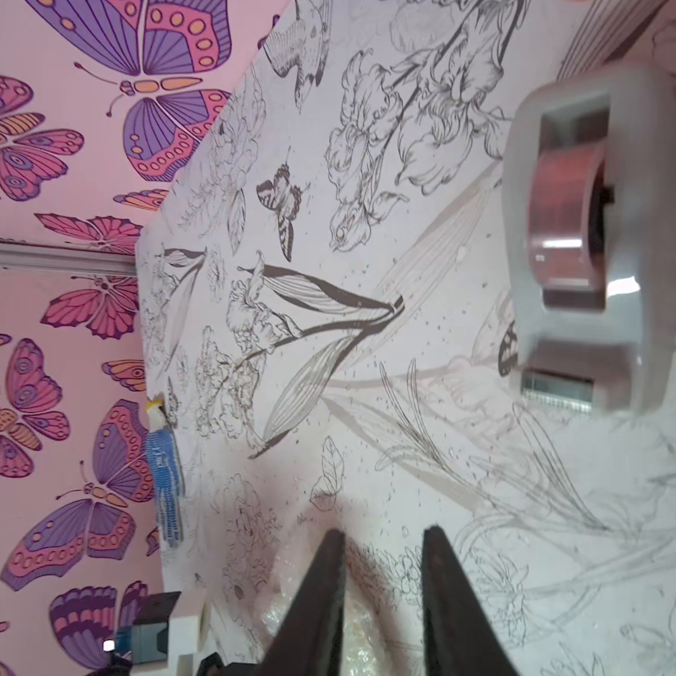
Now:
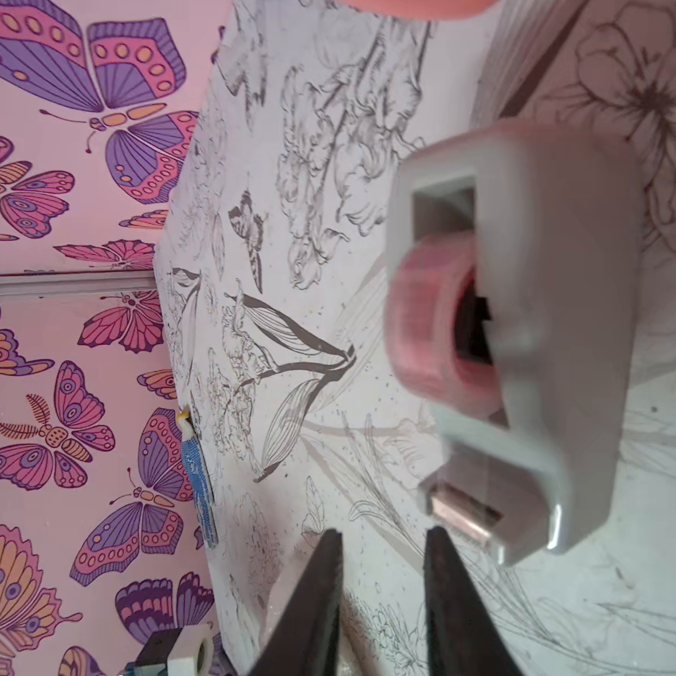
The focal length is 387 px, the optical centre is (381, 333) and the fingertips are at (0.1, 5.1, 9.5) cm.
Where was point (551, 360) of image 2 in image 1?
[654, 232]
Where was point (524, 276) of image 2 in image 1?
[649, 165]
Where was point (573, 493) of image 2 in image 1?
[650, 362]
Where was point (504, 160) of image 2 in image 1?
[635, 81]
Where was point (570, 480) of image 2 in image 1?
[650, 350]
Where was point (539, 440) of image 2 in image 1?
[632, 310]
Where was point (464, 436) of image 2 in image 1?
[552, 331]
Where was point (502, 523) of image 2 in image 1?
[595, 383]
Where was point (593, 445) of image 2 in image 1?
[663, 328]
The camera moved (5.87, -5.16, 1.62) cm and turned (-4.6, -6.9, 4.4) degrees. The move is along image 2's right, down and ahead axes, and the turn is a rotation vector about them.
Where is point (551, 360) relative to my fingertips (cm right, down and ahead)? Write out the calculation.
Match in image 1: (654, 232)
Lens distortion: small
With the camera's turn undone = (654, 232) rotated by (4.6, 6.9, -4.4) degrees = (729, 160)
Disparity in y = 160 − 360 = -200 px
Pixels from centre = 160 − 333 = -173 px
Depth = (focal length × move down − pixels from centre × move ahead) ÷ disparity = (387 × (-5.16) − (-173) × 1.62) ÷ (-200) = (-1996.92 − (-280.26)) ÷ (-200) = -1716.66 ÷ (-200) = 8.6 cm
Right of the camera = (x − centre x) × depth ÷ focal length = (551 − 381) × 8.6 ÷ 387 = 3.8 cm
Down from the camera = (y − centre y) × depth ÷ focal length = (360 − 333) × 8.6 ÷ 387 = 0.6 cm
From the fingertips = (right, down, depth) − fingertips = (3.8, 0.6, 8.6) − (0.1, 5.1, 9.5) = (3.7, -4.5, -0.9) cm
Is that point where the fingertips would close? no
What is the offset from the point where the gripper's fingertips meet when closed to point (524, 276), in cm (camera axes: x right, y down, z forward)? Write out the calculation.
Match in image 1: (649, 165)
Lens distortion: small
With the camera's turn undone = (649, 165) rotated by (4.6, 6.9, -4.4) degrees = (722, 82)
Disparity in x = 722 − 524 = 198 px
Pixels from centre = 722 − 381 = 341 px
Depth = (focal length × move right − pixels from centre × move ahead) ÷ disparity = (387 × 5.87 − 341 × 1.62) ÷ 198 = (2271.69 − 552.42) ÷ 198 = 1719.27 ÷ 198 = 8.7 cm
Right of the camera = (x − centre x) × depth ÷ focal length = (524 − 381) × 8.7 ÷ 387 = 3.2 cm
Down from the camera = (y − centre y) × depth ÷ focal length = (276 − 333) × 8.7 ÷ 387 = -1.3 cm
From the fingertips = (right, down, depth) − fingertips = (3.2, -1.3, 8.7) − (0.1, 5.1, 9.5) = (3.1, -6.4, -0.8) cm
Is that point where the fingertips would close? no
